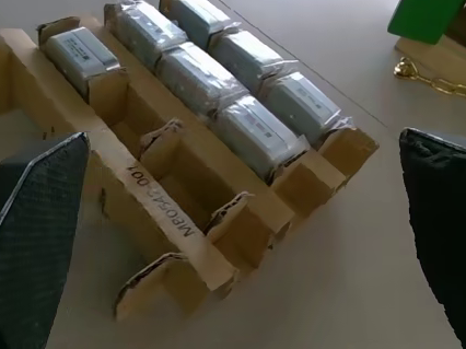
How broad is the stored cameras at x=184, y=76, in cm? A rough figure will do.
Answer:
Around 3 cm
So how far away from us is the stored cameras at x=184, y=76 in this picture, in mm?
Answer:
Around 249 mm
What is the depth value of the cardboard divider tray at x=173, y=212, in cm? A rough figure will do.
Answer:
Around 20 cm
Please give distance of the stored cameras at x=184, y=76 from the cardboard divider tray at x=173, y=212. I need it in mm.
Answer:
Around 85 mm
